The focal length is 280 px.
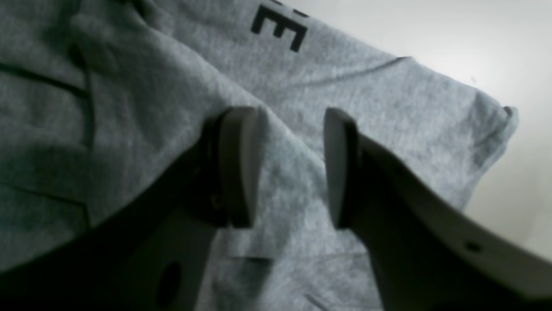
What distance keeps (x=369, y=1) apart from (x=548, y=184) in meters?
0.251

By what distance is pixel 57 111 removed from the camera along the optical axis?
0.535 feet

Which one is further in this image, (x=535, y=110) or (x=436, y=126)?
(x=535, y=110)

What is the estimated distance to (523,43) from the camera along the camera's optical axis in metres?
0.234

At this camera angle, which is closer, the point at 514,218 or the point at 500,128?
the point at 500,128

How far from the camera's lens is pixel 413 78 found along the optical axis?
0.480ft

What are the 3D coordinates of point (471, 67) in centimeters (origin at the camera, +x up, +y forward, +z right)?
(7.4, 22.6, 16.5)

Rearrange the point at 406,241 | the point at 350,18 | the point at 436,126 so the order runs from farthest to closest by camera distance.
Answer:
the point at 350,18
the point at 436,126
the point at 406,241

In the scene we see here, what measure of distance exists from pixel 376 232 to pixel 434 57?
197 millimetres

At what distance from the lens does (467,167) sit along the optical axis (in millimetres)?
158

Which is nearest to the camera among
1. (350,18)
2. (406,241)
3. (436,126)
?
(406,241)

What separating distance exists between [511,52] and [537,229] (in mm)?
177

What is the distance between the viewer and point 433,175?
15.6cm

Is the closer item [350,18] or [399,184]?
[399,184]

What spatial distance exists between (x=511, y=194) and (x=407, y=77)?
201mm

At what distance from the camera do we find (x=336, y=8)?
7.80 inches

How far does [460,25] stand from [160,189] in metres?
0.260

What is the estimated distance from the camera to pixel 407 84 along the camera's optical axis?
14.7 cm

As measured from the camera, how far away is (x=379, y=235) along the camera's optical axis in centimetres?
8.0

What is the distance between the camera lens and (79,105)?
0.164m

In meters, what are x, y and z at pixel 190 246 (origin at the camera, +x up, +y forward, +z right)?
(-0.026, 0.083, -0.024)

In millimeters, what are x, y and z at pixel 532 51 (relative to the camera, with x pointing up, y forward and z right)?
(94, 237, 232)
